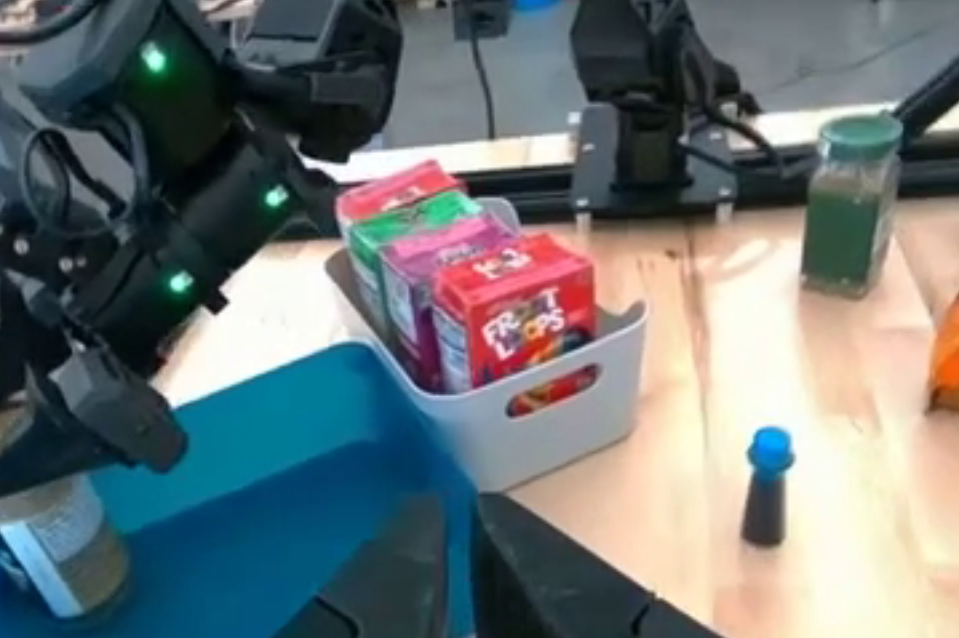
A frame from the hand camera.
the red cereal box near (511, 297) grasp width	3 inches.
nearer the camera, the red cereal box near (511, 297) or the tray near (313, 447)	The red cereal box.
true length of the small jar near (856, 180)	4 inches.
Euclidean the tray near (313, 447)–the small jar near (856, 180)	14 inches.
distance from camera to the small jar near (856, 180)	20 inches.
